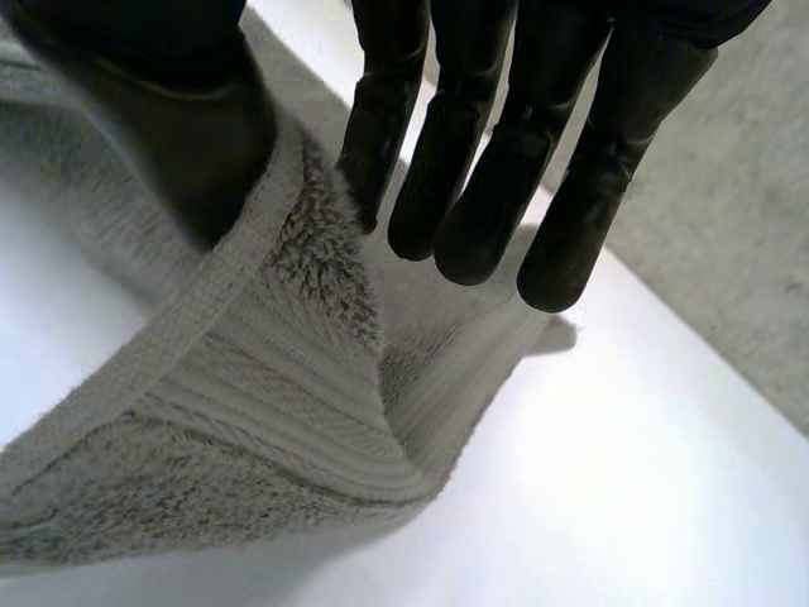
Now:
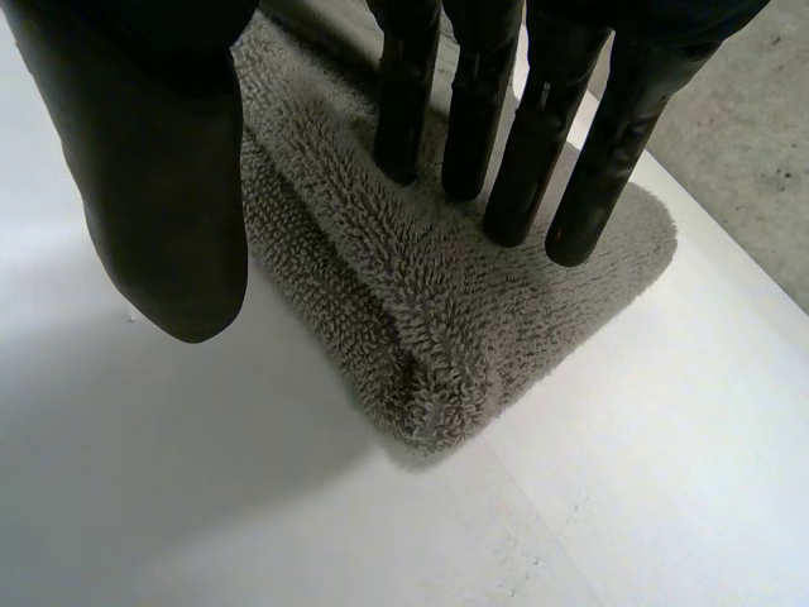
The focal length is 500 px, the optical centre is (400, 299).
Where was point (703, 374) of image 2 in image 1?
[535, 371]
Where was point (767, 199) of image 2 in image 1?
[621, 204]
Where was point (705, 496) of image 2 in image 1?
[517, 474]
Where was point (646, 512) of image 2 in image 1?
[457, 493]
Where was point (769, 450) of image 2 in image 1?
[588, 429]
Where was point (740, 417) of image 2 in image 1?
[565, 404]
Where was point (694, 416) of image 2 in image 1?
[518, 408]
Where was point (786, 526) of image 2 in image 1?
[591, 490]
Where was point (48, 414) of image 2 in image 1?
out of view
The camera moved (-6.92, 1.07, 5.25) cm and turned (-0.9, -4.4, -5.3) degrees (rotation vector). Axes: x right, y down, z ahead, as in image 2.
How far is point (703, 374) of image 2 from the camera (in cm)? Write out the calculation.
In image 1: (535, 371)
Lens distortion: small
With the camera's turn undone = (535, 371) rotated by (0.9, 4.4, 5.3) degrees = (570, 379)
Disparity in x = 570 - 703 = -133 px
Pixels from centre = 570 - 400 = 170 px
Depth = (focal length * move right - pixels from centre * move ahead) / disparity = (500 * (-6.92) - 170 * 5.25) / (-133) = (-3460 - 892.5) / (-133) = -4352.5 / (-133) = 32.7 cm
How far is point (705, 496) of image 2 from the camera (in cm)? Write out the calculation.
In image 1: (517, 474)
Lens distortion: small
With the camera's turn undone = (517, 474) rotated by (0.9, 4.4, 5.3) degrees = (541, 481)
Disparity in x = 541 - 705 = -164 px
Pixels from centre = 541 - 400 = 141 px
Depth = (focal length * move right - pixels from centre * move ahead) / disparity = (500 * (-6.92) - 141 * 5.25) / (-164) = (-3460 - 740.25) / (-164) = -4200.25 / (-164) = 25.6 cm
